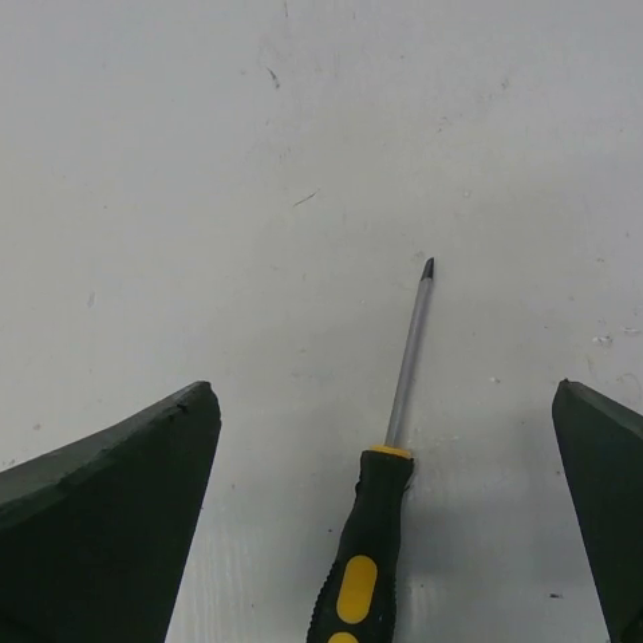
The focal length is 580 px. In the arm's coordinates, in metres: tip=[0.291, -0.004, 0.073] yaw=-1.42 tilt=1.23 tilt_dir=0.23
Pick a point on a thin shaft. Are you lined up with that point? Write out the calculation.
Thin shaft: at (393, 438)
Where the gripper would land if lowered straight down: (422, 432)
Offset right in the image ≈ -0.010 m
Offset up in the image ≈ -0.002 m
Image right, in the arm's axes = (cos(yaw), sin(yaw)) = (cos(-1.42), sin(-1.42)) = (0.150, -0.989)
Image up, in the arm's axes = (-sin(yaw), cos(yaw)) = (0.989, 0.150)
Move = offset right × image right + offset up × image up = -0.010 × (0.150, -0.989) + (-0.002) × (0.989, 0.150) = (-0.003, 0.010) m
Target = tip + move = (0.291, -0.004) + (-0.003, 0.010) = (0.288, 0.006) m
Distance to move = √((-0.003)² + 0.010²) = 0.010 m
Lined up (within 0.02 m)? 0.010 < 0.02, so yes
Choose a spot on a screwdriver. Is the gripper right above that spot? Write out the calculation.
Screwdriver: at (354, 612)
Where the gripper would land if lowered straight down: (422, 432)
Offset right in the image ≈ -0.016 m
Offset up in the image ≈ -0.055 m
Image right, in the arm's axes = (cos(yaw), sin(yaw)) = (cos(-1.42), sin(-1.42)) = (0.150, -0.989)
Image up, in the arm's axes = (-sin(yaw), cos(yaw)) = (0.989, 0.150)
Move = offset right × image right + offset up × image up = -0.016 × (0.150, -0.989) + (-0.055) × (0.989, 0.150) = (-0.057, 0.008) m
Target = tip + move = (0.291, -0.004) + (-0.057, 0.008) = (0.234, 0.004) m
Distance to move = √((-0.057)² + 0.008²) = 0.058 m
Lined up (within 0.02 m)? 0.058 ≥ 0.02, so no
